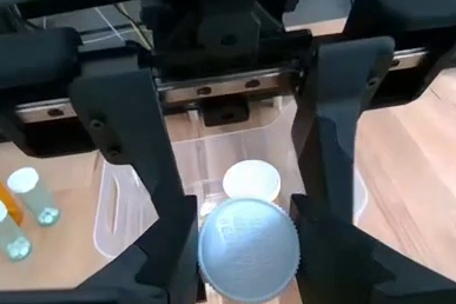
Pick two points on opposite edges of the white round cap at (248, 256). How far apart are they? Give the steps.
Real size: about 2.5 cm
Endpoints: (248, 198), (248, 303)
Size in the image = 303 - 198 = 105 px
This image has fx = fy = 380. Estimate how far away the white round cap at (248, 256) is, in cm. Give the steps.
Depth = focal length * real size / size in the image = 380 * 2.5 / 105 = 9.0 cm
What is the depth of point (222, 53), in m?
0.149
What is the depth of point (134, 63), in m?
0.147
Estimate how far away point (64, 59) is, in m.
0.136
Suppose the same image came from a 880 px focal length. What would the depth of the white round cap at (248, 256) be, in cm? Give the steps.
Depth = focal length * real size / size in the image = 880 * 2.5 / 105 = 21.0 cm
